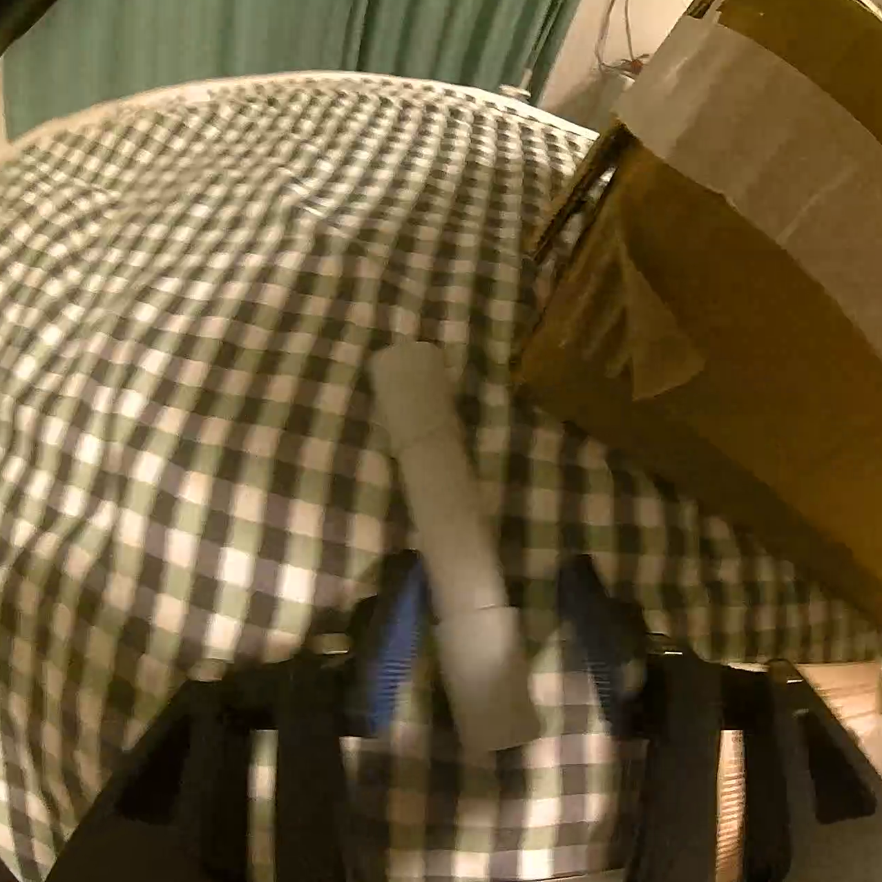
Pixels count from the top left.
What horizontal direction, left or right, takes the brown cardboard box near column 834, row 359 to the long white tube near column 481, row 659 in this picture?
left

Along the camera's depth axis, is the long white tube near column 481, row 659 farther or closer than the brown cardboard box near column 834, row 359?
farther

To drag the long white tube near column 481, row 659 across to the brown cardboard box near column 834, row 359, does it go up or down in the image?
up

